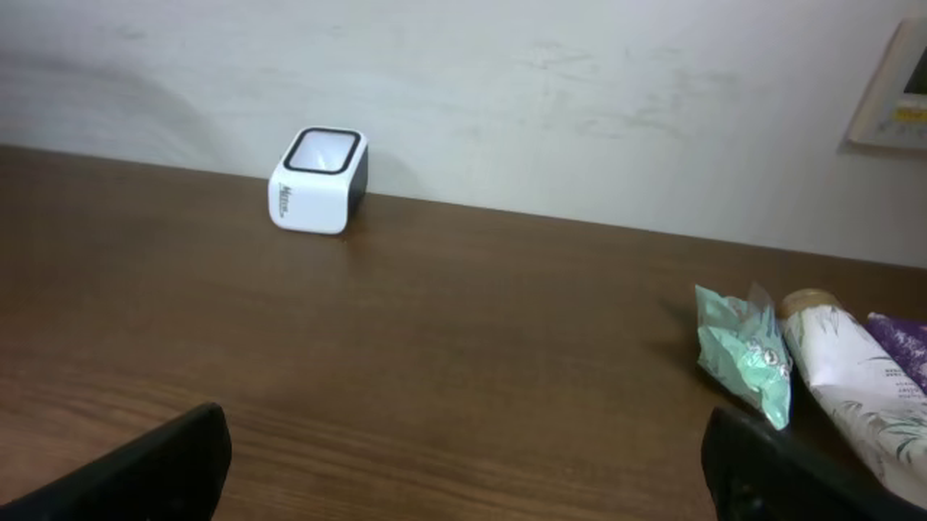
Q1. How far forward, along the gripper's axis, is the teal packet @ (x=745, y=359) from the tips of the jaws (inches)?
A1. 8.0 in

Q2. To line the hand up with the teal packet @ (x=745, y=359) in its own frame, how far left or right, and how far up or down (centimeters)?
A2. Right 20.3 cm and down 13.3 cm

